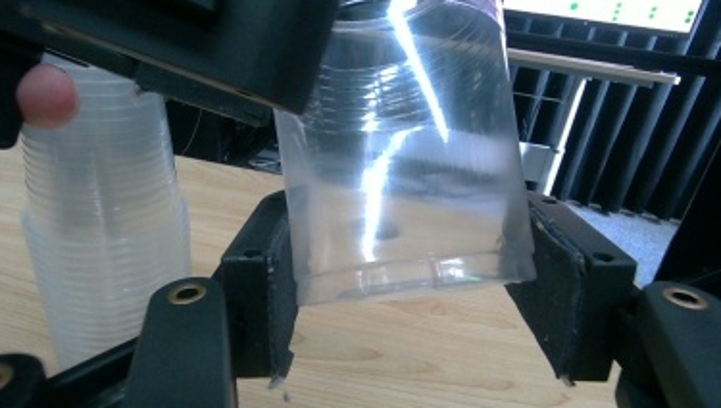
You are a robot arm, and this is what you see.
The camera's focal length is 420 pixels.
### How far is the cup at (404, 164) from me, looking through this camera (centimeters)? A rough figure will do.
8 cm

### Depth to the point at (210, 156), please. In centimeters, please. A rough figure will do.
166 cm

